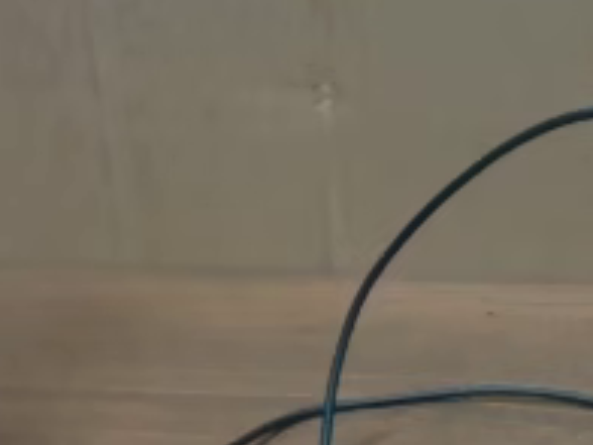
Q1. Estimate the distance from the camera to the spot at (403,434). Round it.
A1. Roughly 47 centimetres from the viewpoint.

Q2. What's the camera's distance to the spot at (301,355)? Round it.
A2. The camera is 56 centimetres from the spot at (301,355).

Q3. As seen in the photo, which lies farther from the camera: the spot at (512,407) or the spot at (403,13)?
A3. My answer is the spot at (403,13).

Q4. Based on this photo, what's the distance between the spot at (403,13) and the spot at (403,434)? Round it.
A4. The distance is about 26 centimetres.

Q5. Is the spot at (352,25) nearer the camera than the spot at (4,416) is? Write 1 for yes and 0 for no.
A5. 0

